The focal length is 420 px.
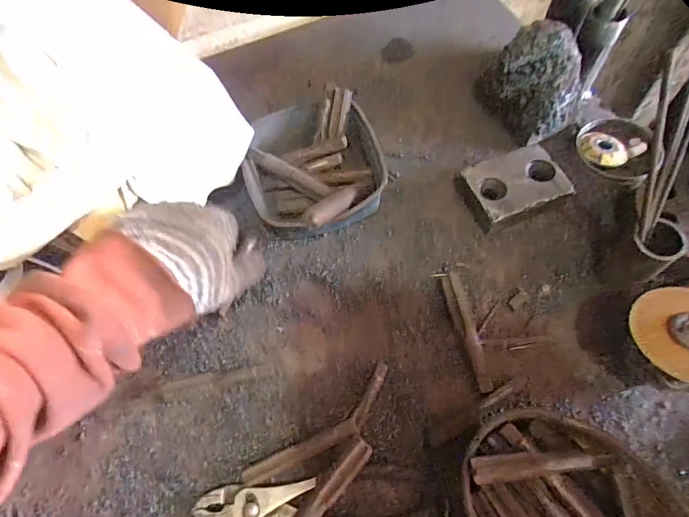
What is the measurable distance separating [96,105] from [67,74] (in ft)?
0.101

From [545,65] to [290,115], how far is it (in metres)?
0.277

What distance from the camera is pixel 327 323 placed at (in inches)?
17.12

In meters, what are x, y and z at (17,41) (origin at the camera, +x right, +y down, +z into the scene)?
(-0.263, -0.174, 0.338)

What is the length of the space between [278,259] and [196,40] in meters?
0.390

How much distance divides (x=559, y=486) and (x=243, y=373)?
11.30 inches

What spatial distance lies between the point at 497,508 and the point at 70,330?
326 mm

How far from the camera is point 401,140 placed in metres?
0.528

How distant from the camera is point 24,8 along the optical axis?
0.332 metres

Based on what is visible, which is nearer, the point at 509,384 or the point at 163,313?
the point at 163,313

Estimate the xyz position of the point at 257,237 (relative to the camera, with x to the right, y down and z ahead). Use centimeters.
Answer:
(-9.8, -2.4, 47.7)

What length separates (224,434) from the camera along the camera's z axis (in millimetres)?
395

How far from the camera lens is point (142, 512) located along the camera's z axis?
370 millimetres

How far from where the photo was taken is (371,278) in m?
0.454

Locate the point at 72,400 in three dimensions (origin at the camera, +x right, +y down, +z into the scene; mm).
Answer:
(-164, 86, 253)

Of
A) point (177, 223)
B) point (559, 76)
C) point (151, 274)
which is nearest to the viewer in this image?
point (151, 274)

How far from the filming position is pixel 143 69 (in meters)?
0.391

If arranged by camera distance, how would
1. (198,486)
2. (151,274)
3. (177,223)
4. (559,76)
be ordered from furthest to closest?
(559,76), (198,486), (177,223), (151,274)

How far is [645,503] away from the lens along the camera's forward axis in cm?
30.0

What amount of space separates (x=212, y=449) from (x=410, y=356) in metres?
0.207

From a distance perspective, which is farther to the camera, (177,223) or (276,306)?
(276,306)

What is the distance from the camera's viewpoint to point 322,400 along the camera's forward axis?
404 millimetres

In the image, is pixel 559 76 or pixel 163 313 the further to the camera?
pixel 559 76
